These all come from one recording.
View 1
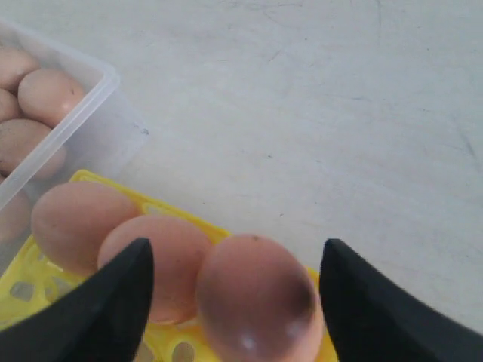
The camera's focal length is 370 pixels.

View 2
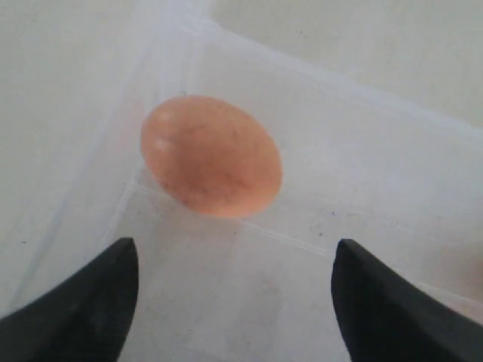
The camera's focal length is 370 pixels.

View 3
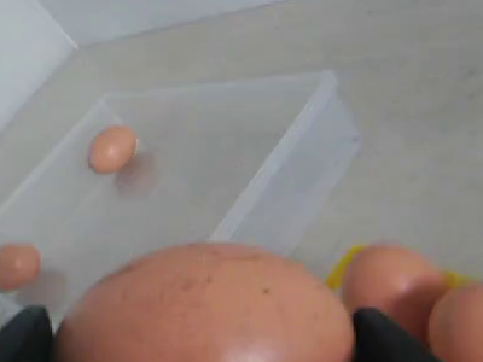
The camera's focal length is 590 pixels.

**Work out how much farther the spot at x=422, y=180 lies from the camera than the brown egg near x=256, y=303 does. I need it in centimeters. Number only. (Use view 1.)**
8.6

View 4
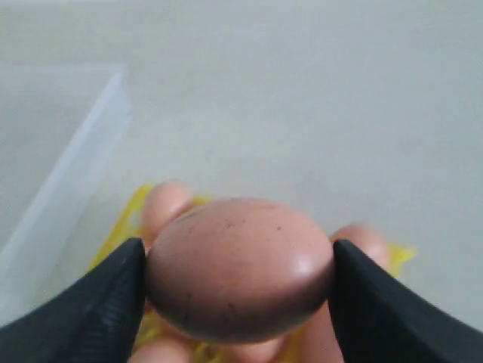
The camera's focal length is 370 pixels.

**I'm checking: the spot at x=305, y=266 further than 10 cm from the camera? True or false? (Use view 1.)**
true

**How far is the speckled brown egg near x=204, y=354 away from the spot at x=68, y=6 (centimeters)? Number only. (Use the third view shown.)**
92.3

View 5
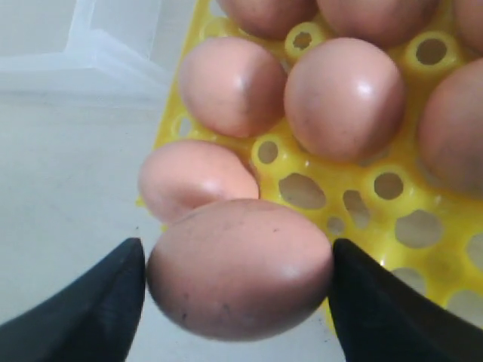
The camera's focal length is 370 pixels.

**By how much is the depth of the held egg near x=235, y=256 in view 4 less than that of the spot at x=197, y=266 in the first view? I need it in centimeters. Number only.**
5.0

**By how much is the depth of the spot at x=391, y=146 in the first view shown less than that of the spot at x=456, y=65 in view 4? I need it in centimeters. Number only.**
17.9

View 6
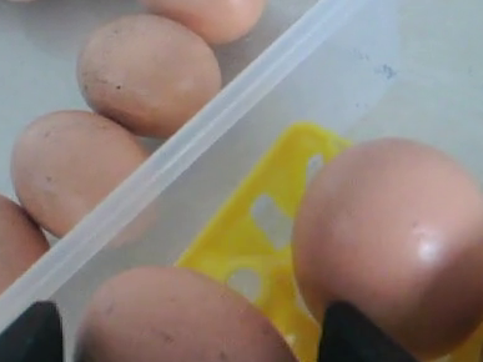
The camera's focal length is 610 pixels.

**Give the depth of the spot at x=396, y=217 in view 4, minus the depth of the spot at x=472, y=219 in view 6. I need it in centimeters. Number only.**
18.6

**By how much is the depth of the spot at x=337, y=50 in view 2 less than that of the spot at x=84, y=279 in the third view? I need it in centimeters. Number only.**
27.6

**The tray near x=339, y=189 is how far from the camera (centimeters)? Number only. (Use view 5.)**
14.1

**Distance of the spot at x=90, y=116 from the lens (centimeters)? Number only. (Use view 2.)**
18.0

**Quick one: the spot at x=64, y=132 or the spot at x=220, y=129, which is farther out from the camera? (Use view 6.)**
spot at x=64, y=132

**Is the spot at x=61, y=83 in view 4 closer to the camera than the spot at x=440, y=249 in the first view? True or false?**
false

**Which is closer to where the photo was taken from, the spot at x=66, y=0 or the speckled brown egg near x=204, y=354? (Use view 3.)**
speckled brown egg near x=204, y=354

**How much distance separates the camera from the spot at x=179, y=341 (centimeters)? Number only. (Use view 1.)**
14.2

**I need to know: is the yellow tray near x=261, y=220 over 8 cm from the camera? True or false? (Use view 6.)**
true

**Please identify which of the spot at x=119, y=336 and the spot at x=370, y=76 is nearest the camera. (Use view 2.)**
spot at x=119, y=336

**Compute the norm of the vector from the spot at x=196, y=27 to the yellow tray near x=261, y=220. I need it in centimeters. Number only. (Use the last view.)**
8.6

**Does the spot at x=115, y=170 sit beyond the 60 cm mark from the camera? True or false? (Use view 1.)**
false

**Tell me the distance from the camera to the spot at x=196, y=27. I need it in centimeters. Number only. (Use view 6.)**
22.4

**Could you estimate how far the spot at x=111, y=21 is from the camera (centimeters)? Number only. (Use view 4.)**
57.4

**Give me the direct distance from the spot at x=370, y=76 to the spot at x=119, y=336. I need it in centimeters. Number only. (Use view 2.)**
19.0

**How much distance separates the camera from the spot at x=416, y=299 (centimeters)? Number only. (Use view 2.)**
8.3

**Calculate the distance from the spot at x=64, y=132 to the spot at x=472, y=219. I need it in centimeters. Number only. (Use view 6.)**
12.7

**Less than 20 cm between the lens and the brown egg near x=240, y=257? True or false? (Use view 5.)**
true

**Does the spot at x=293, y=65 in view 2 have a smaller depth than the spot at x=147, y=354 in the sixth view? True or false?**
false

